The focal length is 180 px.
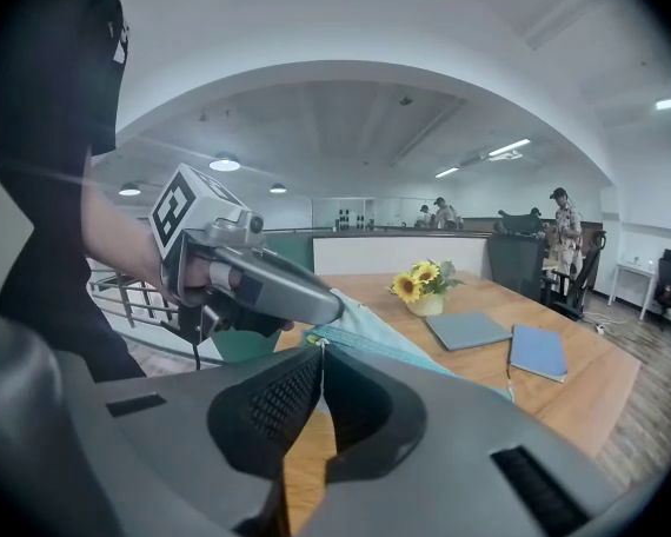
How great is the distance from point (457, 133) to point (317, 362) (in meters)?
4.668

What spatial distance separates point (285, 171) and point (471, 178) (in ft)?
17.445

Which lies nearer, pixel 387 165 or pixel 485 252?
pixel 485 252

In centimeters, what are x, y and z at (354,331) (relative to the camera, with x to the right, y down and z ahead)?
(1.4, 4.6, 12.7)

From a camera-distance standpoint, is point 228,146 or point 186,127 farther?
point 228,146

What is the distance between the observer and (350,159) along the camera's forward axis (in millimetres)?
4230

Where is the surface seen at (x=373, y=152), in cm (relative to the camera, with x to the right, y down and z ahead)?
(98.2, -285.6, 386.3)

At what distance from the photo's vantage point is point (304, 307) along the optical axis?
0.123 meters

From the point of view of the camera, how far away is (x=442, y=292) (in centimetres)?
50.5

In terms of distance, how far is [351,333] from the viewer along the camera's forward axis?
126mm

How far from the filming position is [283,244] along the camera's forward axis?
0.930 m

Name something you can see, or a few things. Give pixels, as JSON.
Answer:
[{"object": "pouch", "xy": [399, 355]}]

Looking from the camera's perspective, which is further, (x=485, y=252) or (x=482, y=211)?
(x=482, y=211)

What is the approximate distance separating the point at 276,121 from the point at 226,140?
3.829 ft

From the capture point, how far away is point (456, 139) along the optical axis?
2.957 m

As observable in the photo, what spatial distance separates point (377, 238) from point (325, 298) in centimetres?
87.0

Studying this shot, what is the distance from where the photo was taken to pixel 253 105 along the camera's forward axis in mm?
1987

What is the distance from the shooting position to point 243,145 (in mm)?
2996
